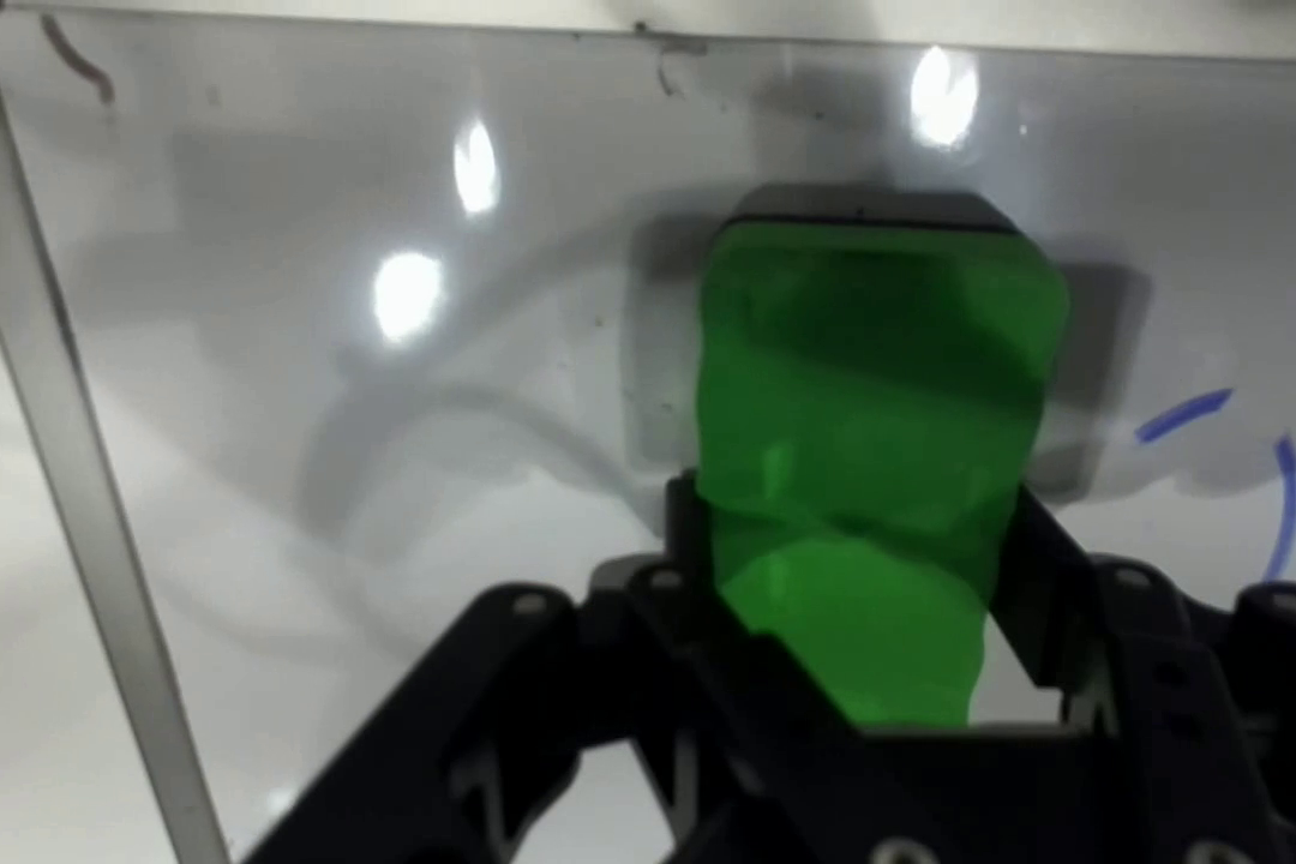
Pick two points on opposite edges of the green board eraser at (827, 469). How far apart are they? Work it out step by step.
Actual size ≈ 5.2 cm
Endpoints: (699, 463), (1023, 479)
Size in the image = √((1023 - 699)² + (479 - 463)²) = 324 px
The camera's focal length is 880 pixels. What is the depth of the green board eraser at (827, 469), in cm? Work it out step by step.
Depth = focal length × actual size / size in the image = 880 × 5.2 / 324 = 14.1 cm
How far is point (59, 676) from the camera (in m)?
0.193
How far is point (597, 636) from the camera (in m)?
0.119
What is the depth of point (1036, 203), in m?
0.143
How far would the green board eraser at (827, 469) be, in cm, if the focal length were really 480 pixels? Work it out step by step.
Depth = focal length × actual size / size in the image = 480 × 5.2 / 324 = 7.7 cm
